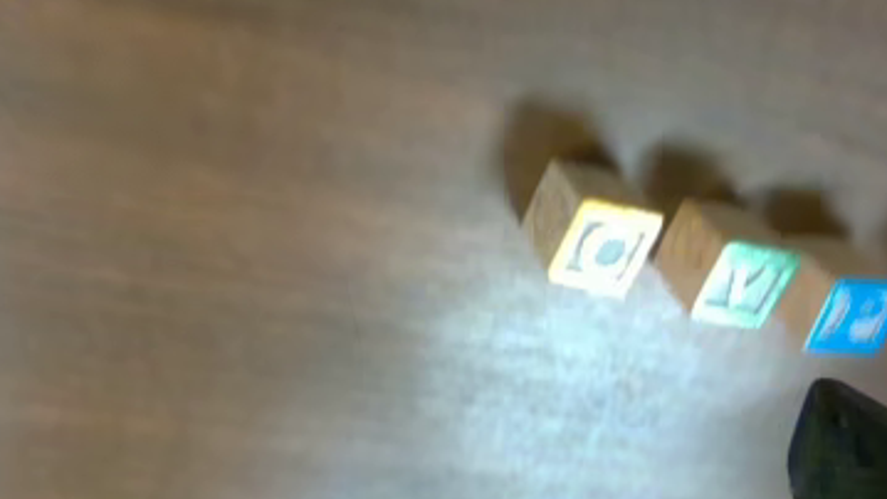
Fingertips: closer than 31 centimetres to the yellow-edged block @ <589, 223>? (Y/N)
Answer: Y
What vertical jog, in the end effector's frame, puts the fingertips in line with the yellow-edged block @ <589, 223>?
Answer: down by 5.7 centimetres
